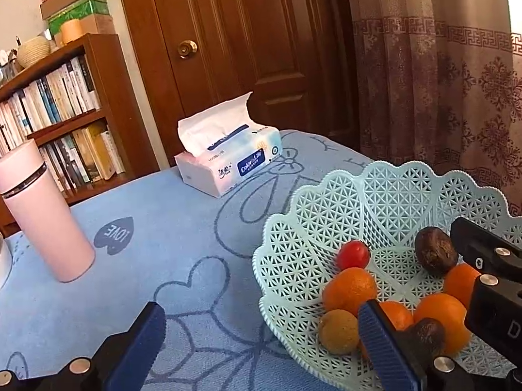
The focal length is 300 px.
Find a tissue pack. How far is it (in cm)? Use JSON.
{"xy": [228, 161], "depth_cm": 36.6}
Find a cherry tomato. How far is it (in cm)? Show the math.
Pixel: (353, 254)
Edge pixels: (335, 256), (369, 253)
Size in the image = √((369 - 335)² + (256 - 253)²) = 34 px
Physical size ≈ 2.7 cm
Distance from the camera = focal length × physical size / size in the image = 300 × 2.7 / 34 = 23.8 cm
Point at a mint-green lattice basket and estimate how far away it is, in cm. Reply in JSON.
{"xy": [362, 191], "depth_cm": 26.3}
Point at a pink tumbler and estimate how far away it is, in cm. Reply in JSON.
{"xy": [40, 219], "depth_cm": 25.2}
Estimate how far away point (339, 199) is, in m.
0.26
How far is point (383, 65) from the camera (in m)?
0.71
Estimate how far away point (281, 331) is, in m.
0.16
